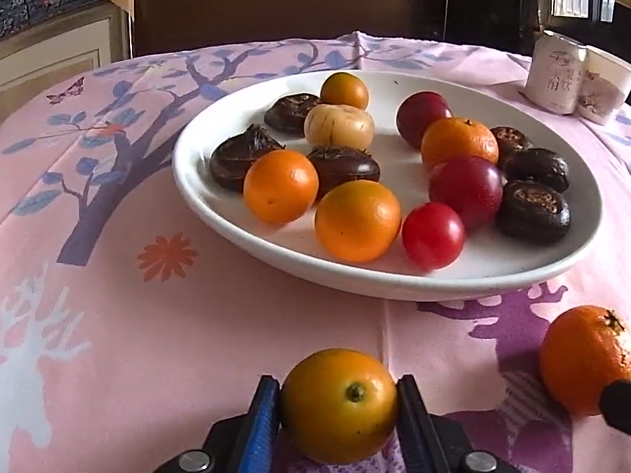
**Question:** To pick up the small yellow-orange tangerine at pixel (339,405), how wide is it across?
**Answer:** About 33 millimeters.

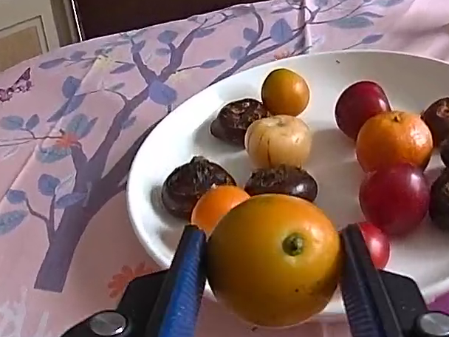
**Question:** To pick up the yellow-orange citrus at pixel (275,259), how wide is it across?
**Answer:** About 34 millimeters.

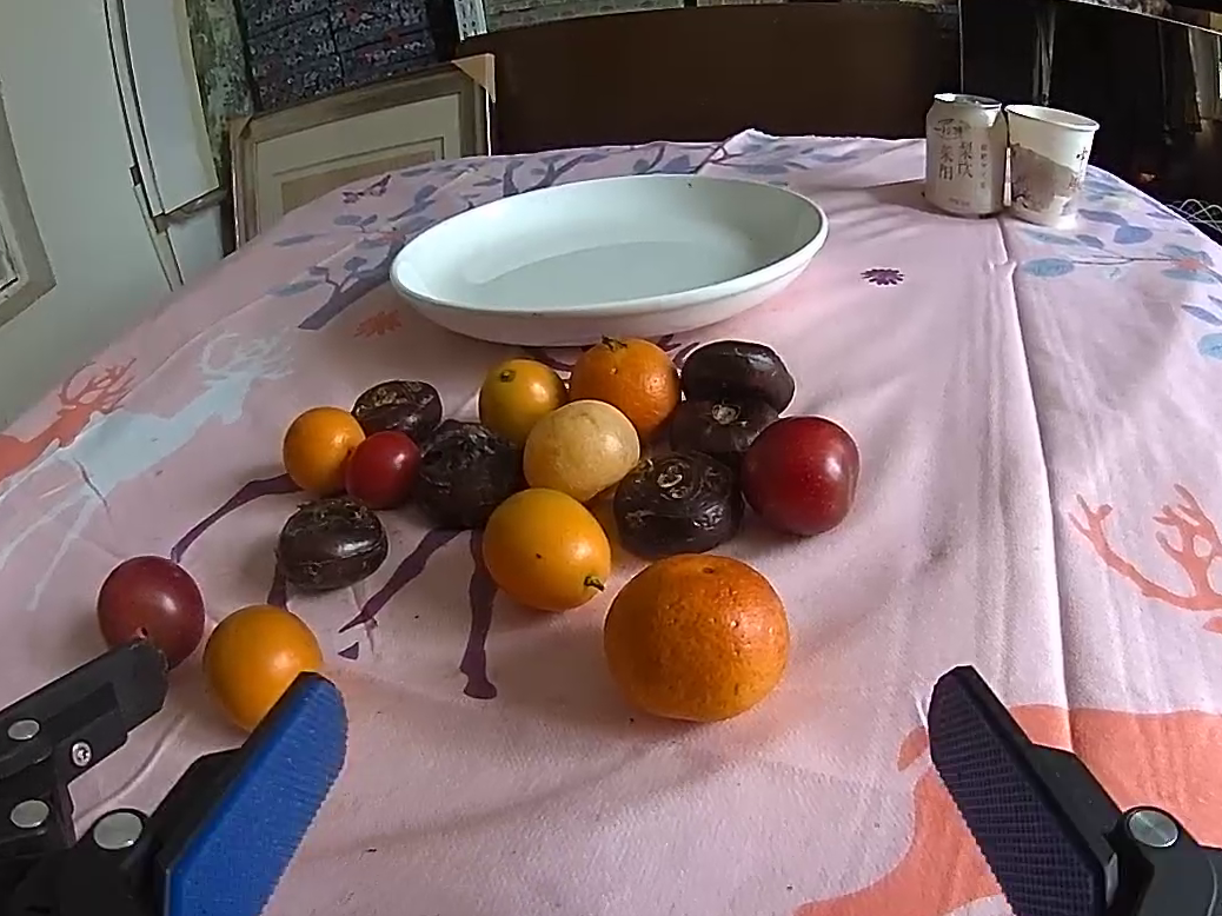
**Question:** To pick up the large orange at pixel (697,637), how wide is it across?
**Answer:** About 46 millimeters.

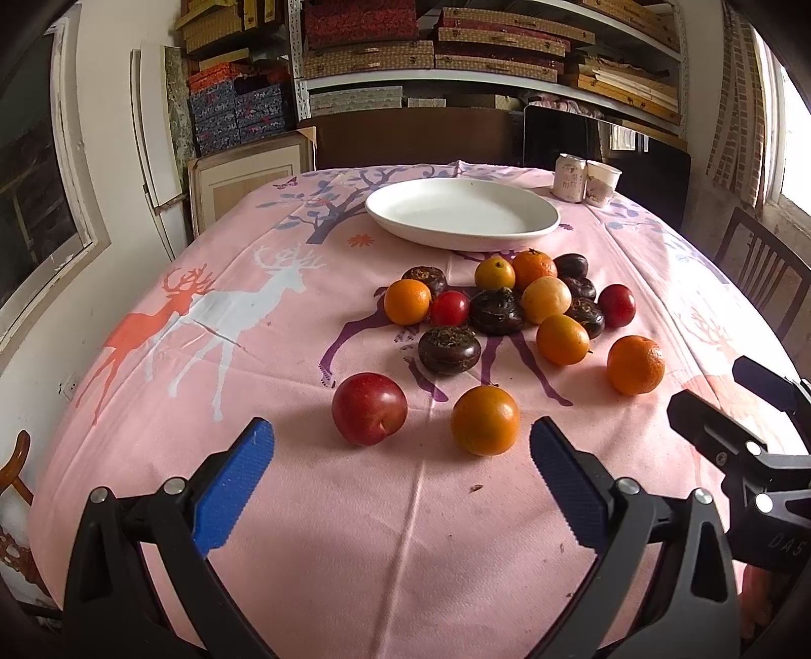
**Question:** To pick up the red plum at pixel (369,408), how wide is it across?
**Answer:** About 40 millimeters.

